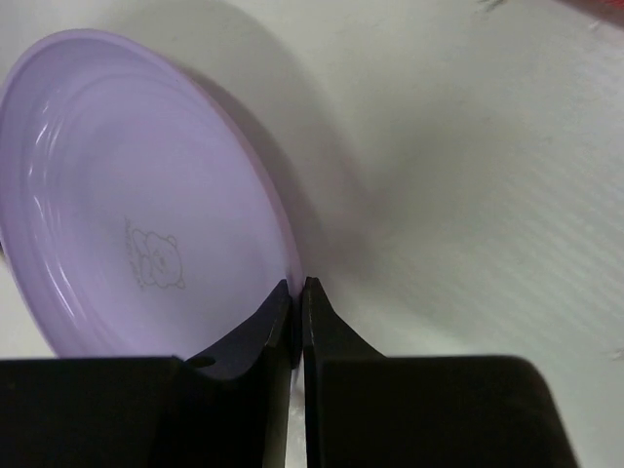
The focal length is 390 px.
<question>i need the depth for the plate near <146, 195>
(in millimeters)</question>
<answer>189 millimeters.</answer>
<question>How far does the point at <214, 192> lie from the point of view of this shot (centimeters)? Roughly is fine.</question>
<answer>17 centimeters.</answer>
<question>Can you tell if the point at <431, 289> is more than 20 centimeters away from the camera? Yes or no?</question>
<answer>No.</answer>
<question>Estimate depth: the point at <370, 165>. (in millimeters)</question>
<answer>151 millimeters.</answer>
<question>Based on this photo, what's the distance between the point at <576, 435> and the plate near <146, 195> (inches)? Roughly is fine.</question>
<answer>8 inches.</answer>
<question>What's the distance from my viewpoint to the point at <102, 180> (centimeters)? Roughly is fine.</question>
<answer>20 centimeters.</answer>
